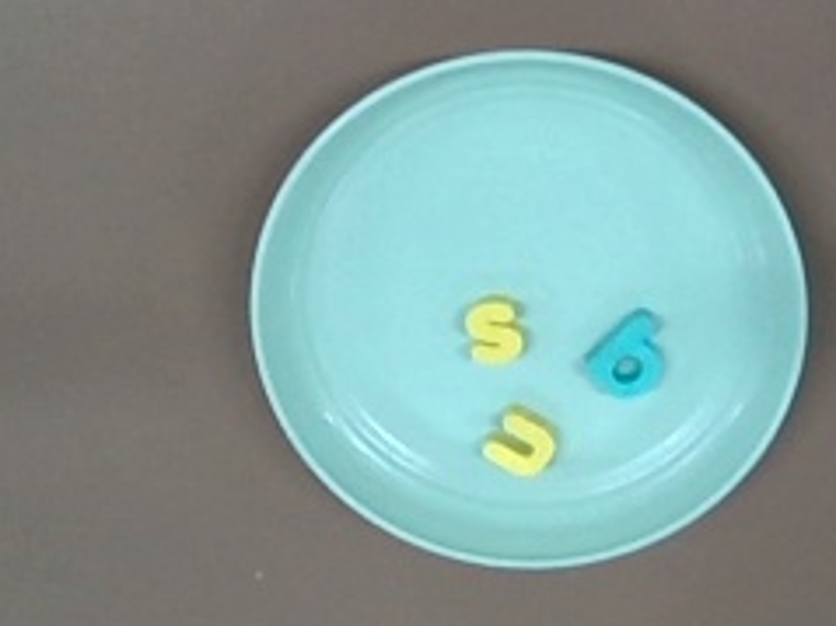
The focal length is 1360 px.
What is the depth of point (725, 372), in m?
0.50
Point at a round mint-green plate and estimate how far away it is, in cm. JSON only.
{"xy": [547, 183], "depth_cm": 48.6}
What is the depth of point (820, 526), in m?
0.53
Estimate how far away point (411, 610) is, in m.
0.55
